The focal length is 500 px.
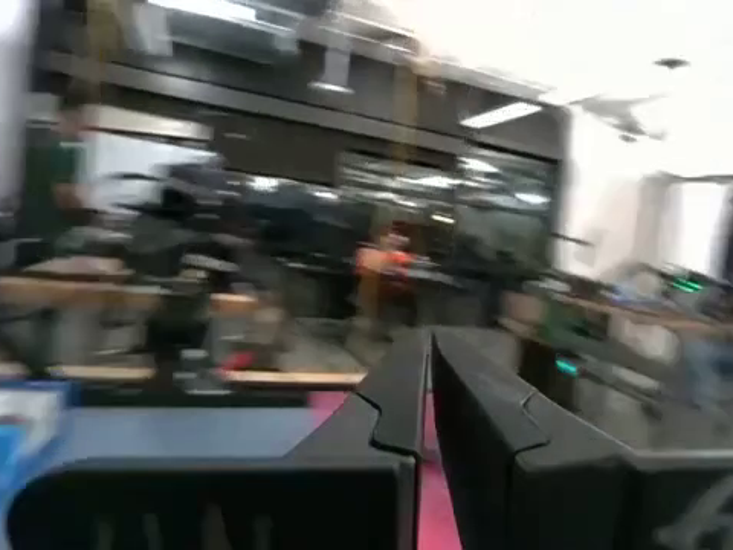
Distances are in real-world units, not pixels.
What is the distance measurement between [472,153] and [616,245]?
169.2cm

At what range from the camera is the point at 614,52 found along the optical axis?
4.34 meters

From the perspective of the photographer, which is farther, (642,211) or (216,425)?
(642,211)

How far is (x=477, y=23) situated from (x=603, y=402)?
3.47 meters

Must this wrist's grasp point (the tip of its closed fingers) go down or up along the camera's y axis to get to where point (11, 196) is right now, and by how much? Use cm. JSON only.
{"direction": "up", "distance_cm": 35.0}

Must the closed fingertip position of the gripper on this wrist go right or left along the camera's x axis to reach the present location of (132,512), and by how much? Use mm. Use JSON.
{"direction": "left", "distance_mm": 31}

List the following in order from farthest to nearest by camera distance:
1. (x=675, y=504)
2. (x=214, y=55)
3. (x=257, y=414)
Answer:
(x=214, y=55) → (x=257, y=414) → (x=675, y=504)

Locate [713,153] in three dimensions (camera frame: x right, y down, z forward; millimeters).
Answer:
(3380, -1179, 4621)

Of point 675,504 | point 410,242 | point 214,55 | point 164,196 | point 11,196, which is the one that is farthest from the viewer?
point 410,242

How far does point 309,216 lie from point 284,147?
0.65 meters

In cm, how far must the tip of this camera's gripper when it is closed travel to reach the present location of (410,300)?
486.7

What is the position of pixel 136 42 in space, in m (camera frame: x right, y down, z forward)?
(-1.888, -1.921, 4.126)

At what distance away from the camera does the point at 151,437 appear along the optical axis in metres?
0.63

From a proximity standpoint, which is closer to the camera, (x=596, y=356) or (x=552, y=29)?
(x=596, y=356)

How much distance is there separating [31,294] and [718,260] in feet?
17.86

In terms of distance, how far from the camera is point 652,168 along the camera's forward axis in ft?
15.54

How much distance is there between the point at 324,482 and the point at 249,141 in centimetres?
466.5

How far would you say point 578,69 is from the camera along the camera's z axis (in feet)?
14.68

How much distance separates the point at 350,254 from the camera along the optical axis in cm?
476.4

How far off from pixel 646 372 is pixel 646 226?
191.1 centimetres

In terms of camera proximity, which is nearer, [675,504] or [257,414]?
[675,504]

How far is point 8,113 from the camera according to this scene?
2673 mm

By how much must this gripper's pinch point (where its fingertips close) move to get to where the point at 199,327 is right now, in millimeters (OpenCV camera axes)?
(-256, 58, 619)

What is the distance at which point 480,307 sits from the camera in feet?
16.75

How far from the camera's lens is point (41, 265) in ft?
5.74

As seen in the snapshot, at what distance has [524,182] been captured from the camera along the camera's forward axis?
5.09 meters

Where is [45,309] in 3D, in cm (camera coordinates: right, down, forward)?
(-102.6, 11.0, 162.2)
